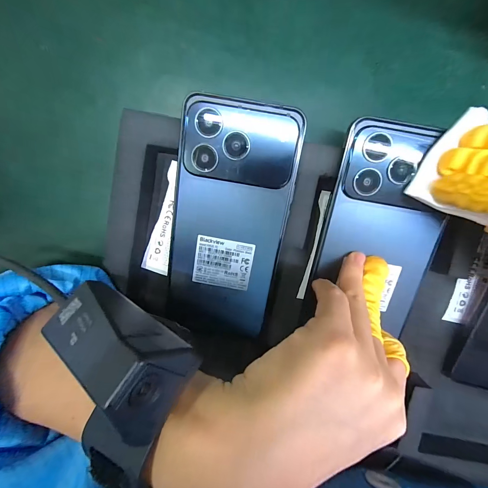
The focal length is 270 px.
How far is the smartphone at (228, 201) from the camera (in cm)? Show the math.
Edge pixels: (245, 100), (208, 331)
Actual span across the view ≈ 15.7 cm
Apparent span = √((245 - 208)² + (331 - 100)²) = 234 px
Distance from the camera = focal length · actual span / apparent span = 270 · 15.7 / 234 = 18.1 cm
